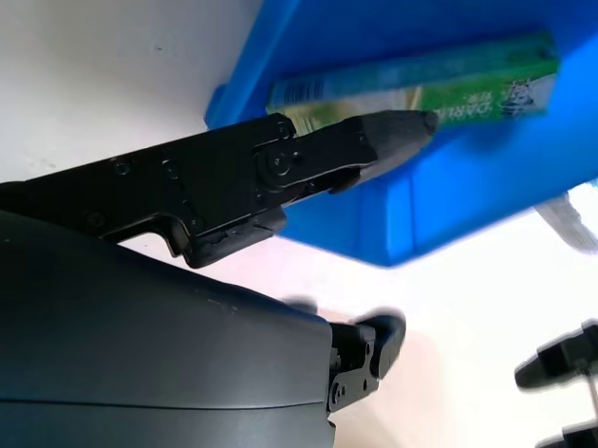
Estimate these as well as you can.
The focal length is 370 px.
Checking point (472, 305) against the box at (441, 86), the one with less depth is the box at (441, 86).
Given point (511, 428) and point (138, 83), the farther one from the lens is point (511, 428).
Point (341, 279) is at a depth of 20 inches.
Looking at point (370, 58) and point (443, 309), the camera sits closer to point (370, 58).
